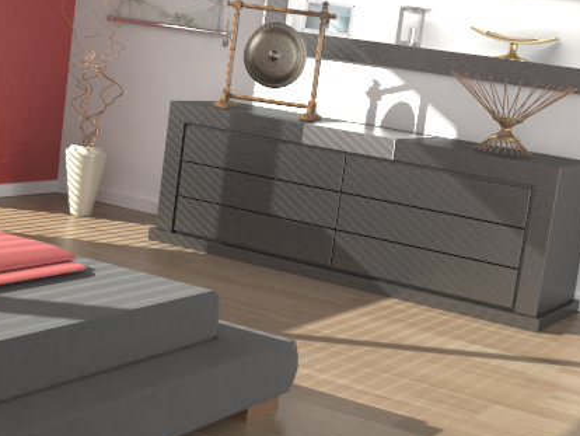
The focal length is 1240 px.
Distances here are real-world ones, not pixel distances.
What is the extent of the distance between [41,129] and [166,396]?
365 centimetres

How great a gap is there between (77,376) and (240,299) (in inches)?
71.5

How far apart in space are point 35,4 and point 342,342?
273cm

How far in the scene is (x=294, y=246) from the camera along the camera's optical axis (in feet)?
16.5

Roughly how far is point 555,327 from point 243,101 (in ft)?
6.11

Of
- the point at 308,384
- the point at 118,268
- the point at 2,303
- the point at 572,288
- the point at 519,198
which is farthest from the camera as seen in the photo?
the point at 572,288

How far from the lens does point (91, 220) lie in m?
5.62

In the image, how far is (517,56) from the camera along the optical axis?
5.23 metres

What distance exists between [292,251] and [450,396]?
1563 millimetres

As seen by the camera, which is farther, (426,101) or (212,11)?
(212,11)

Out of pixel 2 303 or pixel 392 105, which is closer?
pixel 2 303

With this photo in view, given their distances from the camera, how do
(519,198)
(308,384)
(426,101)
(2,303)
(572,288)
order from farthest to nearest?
(426,101)
(572,288)
(519,198)
(308,384)
(2,303)

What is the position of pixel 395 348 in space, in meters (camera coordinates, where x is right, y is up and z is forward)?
(0.34, -0.42, 4.05)

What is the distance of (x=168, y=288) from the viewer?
3.08 meters

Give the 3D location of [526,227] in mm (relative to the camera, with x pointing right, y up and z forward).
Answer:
(865, -36, 4587)

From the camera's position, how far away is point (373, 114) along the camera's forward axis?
5438mm

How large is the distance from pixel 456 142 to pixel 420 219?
1.45ft

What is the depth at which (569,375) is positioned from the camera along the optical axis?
4016 millimetres

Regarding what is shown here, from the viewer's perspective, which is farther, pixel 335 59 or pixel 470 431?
pixel 335 59

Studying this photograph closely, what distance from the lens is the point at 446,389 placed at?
3.66 meters

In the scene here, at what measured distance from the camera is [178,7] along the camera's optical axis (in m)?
5.85

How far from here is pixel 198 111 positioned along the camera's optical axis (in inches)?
205

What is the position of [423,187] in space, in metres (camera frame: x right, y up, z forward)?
(0.51, 0.12, 4.74)
